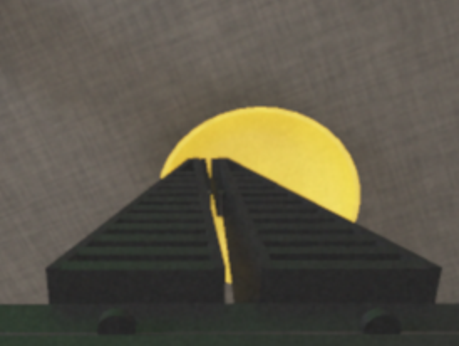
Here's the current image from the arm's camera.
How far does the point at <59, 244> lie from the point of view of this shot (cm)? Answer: 37.2 cm
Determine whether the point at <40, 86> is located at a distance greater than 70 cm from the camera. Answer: no
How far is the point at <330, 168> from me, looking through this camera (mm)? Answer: 340 mm
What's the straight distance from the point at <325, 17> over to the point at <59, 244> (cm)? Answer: 26.7 cm
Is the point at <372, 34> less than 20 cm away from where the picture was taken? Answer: no
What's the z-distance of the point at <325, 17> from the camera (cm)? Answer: 30.5 cm
